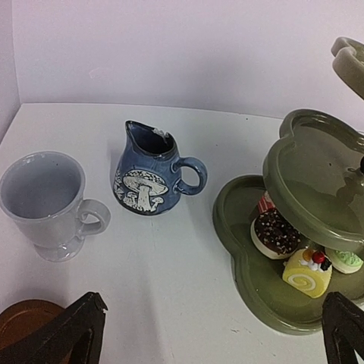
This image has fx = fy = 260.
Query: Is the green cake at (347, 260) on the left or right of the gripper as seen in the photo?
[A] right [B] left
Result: [A]
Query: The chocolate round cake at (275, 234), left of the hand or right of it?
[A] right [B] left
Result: [A]
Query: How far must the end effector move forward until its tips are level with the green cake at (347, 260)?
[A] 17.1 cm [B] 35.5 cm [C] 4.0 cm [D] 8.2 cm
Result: [A]
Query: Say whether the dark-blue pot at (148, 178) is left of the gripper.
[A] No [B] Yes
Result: [B]
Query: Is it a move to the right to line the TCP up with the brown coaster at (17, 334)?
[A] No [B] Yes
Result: [A]
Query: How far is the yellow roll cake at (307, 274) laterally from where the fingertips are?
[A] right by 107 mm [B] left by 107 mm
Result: [A]
